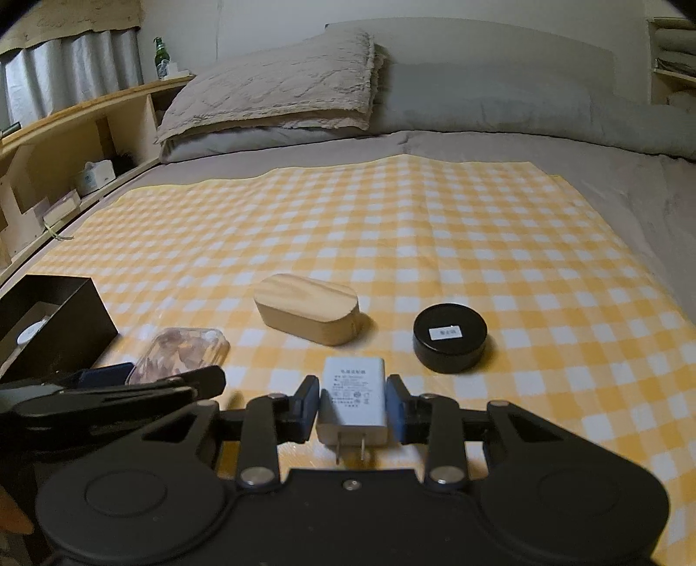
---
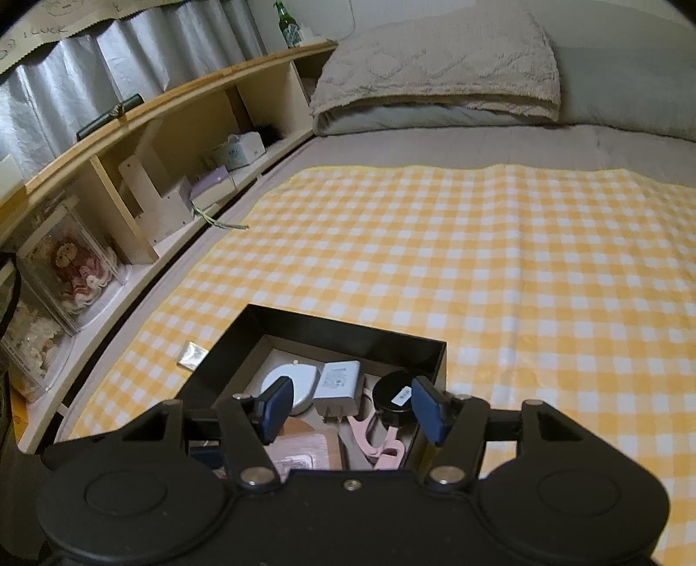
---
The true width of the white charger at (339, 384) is 3.8 cm.
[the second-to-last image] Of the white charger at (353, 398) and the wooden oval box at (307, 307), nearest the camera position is the white charger.
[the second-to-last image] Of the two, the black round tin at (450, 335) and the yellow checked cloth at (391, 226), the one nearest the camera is the black round tin.
